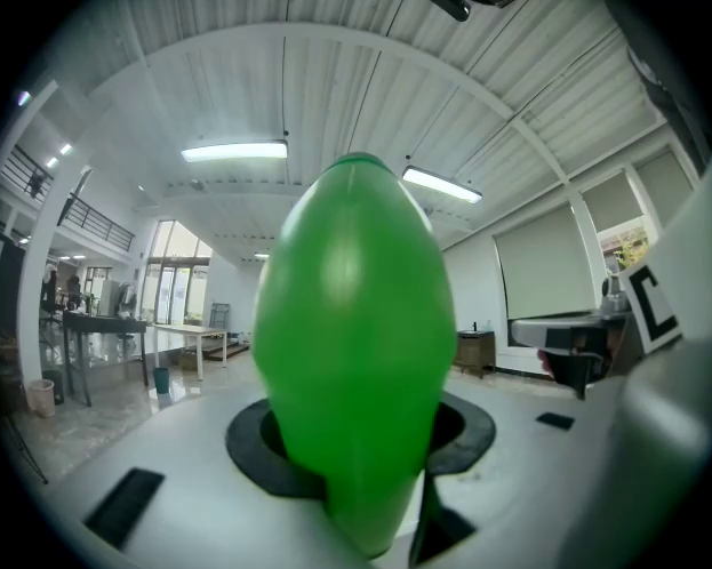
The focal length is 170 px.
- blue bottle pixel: Not found
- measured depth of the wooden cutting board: Wooden cutting board not found
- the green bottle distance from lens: 0.05 meters
